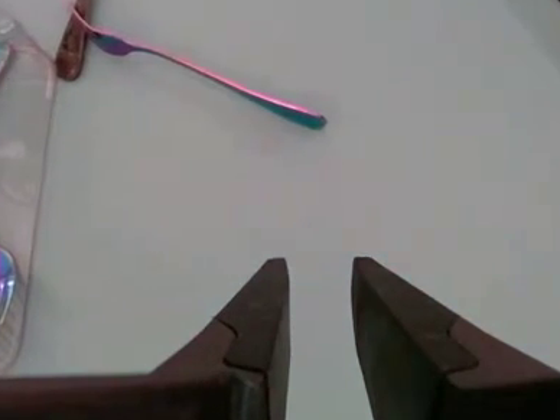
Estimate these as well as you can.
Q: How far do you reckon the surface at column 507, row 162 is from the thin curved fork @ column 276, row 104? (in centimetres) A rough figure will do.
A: 15
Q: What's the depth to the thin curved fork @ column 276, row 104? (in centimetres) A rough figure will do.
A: 31
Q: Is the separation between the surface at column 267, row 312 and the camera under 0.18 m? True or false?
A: True
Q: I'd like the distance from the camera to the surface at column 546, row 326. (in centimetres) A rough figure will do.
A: 28
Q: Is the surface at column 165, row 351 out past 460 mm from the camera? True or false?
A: False
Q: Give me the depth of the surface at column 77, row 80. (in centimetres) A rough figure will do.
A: 32
